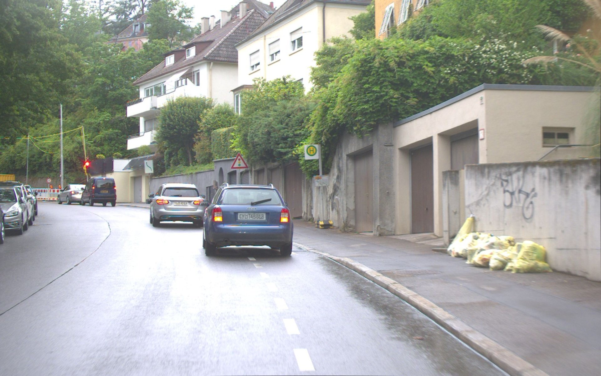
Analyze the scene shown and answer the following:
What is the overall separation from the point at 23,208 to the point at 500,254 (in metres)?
19.3

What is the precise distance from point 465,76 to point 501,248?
469 inches

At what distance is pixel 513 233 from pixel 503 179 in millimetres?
1061

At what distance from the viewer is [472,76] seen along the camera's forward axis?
27690 millimetres

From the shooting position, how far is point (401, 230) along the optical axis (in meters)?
27.9

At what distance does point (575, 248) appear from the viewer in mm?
14338

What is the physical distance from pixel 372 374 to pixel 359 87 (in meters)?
20.8

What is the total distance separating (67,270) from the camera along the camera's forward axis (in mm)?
17263

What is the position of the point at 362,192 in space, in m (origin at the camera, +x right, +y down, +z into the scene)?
(1.89, 0.24, 31.96)

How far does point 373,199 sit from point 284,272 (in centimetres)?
1356

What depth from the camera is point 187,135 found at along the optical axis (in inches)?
2722

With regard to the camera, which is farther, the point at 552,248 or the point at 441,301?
the point at 552,248

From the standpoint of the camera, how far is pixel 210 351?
9264 millimetres

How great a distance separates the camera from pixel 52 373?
828 centimetres

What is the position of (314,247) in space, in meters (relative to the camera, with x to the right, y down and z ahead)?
(0.37, 1.41, 24.21)

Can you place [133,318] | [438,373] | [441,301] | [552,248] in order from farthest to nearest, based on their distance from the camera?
[552,248] > [441,301] > [133,318] > [438,373]

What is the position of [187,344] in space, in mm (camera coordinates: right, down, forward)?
(-1001, 1439, 9683)

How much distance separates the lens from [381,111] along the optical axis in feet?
90.9

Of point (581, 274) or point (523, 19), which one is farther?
point (523, 19)

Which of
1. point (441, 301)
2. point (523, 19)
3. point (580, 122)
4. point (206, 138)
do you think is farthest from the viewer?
point (206, 138)

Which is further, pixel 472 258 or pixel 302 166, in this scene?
pixel 302 166

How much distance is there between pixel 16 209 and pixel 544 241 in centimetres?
1991

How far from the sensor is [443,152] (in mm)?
24472
